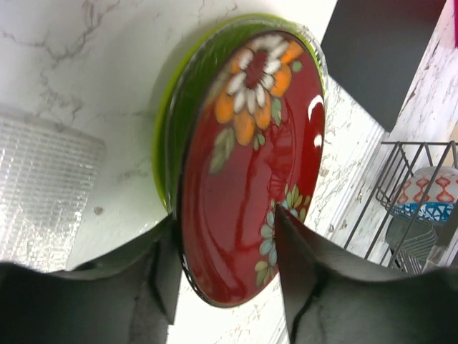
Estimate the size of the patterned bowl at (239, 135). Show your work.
Actual size ≈ 17.6 cm
Opposite edges: (217, 306), (255, 14)
Apparent size = √((255 - 217)² + (306 - 14)²) = 294 px
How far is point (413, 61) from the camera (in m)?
0.356
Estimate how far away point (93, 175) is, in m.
0.144
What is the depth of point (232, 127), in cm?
13.7
